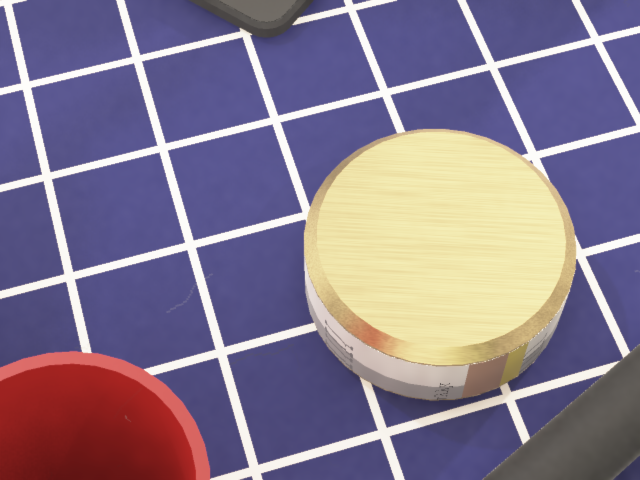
lens-to-can at x=437, y=263 distance - 37.9 centimetres
nearer the camera, the point at x=477, y=293 or the point at x=82, y=382 - the point at x=82, y=382
range offset the point at x=130, y=175 behind the point at x=443, y=277 - 6.1 centimetres
direct distance the point at x=477, y=293–the can at x=437, y=263 - 1.6 centimetres
estimated depth of the point at x=578, y=100 - 45.3 centimetres
